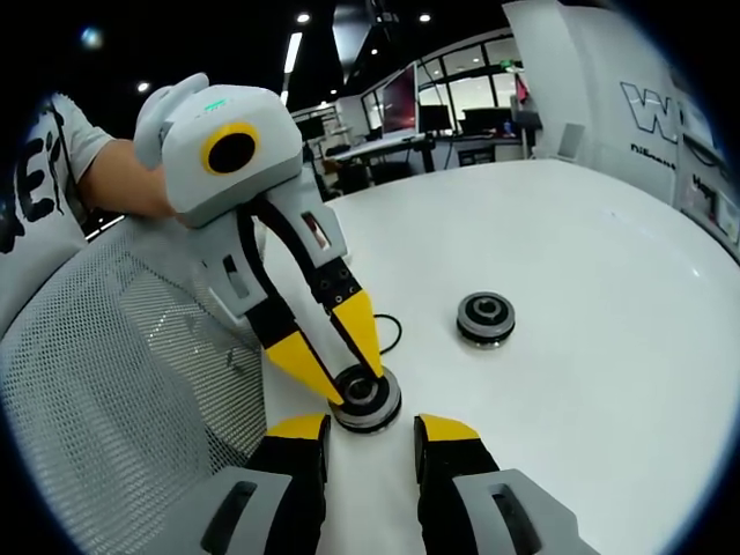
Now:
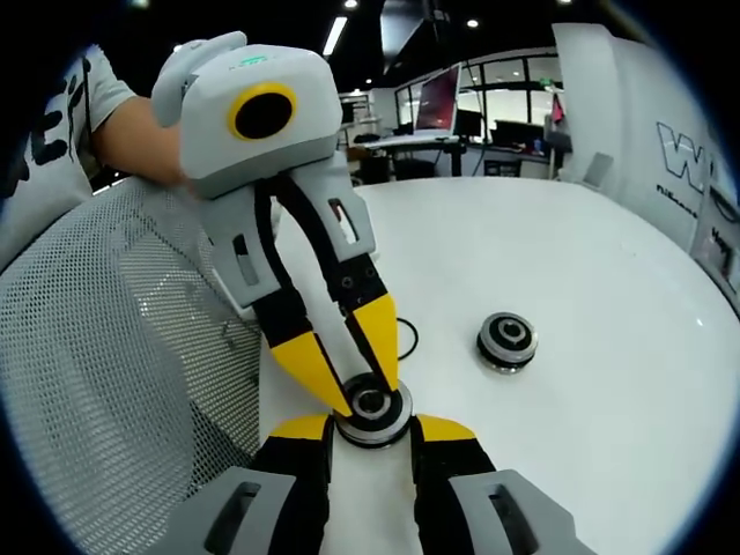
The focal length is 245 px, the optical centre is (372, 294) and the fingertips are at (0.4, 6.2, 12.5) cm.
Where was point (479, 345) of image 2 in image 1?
[458, 325]
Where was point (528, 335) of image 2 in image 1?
[505, 309]
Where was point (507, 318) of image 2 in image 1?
[481, 297]
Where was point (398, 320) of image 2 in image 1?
[378, 316]
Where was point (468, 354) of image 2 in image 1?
[449, 335]
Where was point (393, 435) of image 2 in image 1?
[384, 417]
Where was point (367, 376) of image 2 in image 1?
[355, 367]
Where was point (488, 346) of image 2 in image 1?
[466, 325]
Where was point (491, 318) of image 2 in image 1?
[467, 299]
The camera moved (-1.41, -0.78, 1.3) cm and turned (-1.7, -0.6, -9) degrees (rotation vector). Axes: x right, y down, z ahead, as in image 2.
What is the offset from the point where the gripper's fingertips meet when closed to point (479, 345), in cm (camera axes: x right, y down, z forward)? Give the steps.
In image 1: (458, 325)
Lens distortion: too large to triangulate
Estimated depth: about 15.1 cm
Right of the camera: about 7.1 cm
Down from the camera: about 3.4 cm
From the fingertips = (right, down, depth) - fingertips = (7.1, 3.4, 15.1) - (0.4, 6.2, 12.5) = (6.7, -2.8, 2.6) cm
Is that point where the fingertips would close? no
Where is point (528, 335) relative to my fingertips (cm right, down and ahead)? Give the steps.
In image 1: (505, 309)
Lens distortion: too large to triangulate
Estimated depth: about 13.6 cm
Right of the camera: about 10.3 cm
Down from the camera: about 2.7 cm
From the fingertips = (right, down, depth) - fingertips = (10.3, 2.7, 13.6) - (0.4, 6.2, 12.5) = (9.9, -3.5, 1.1) cm
Is that point where the fingertips would close? no
